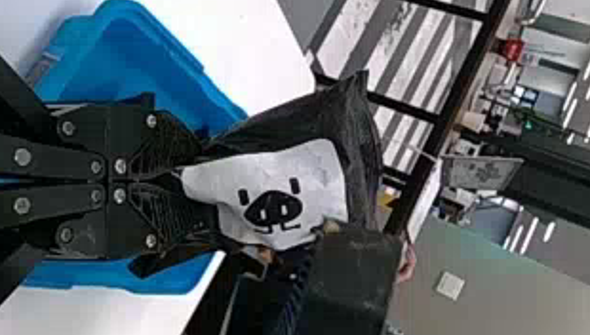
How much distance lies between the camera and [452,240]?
236.3cm

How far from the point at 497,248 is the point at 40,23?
2422mm

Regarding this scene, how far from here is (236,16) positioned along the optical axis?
1.797 feet

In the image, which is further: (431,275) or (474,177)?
(431,275)

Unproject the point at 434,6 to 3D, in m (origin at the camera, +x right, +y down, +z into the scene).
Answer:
(0.641, -0.735, 1.848)

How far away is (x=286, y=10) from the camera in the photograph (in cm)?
197.0

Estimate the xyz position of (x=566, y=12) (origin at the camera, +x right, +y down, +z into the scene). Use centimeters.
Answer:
(567.2, -325.9, 818.0)

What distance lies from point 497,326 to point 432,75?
357.1cm

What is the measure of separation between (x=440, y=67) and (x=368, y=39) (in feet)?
8.994

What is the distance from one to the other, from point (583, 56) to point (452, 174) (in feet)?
29.136

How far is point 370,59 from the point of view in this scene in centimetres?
309.6

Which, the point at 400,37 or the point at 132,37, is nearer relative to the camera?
the point at 132,37

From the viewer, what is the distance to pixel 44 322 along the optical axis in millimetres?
469

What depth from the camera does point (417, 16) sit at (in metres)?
3.657

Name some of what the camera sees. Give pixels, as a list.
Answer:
- black packet [288,193]

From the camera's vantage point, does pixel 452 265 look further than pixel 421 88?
No

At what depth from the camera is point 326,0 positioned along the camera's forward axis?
2247 millimetres

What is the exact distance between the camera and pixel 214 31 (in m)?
0.523
